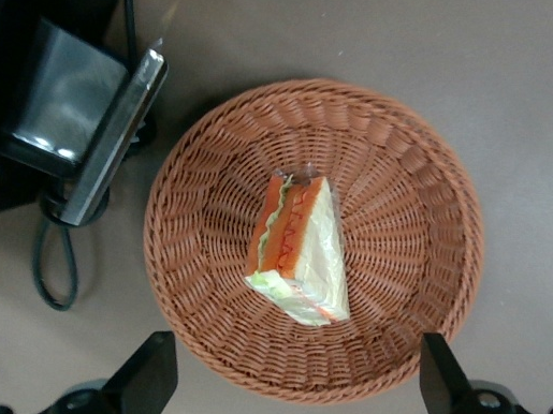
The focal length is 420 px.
Distance from the claw tips to the sandwich at pixel <296, 251> is estimated at 13 cm.
From the end effector fingertips to the basket at pixel <389, 238> it is 24 cm.
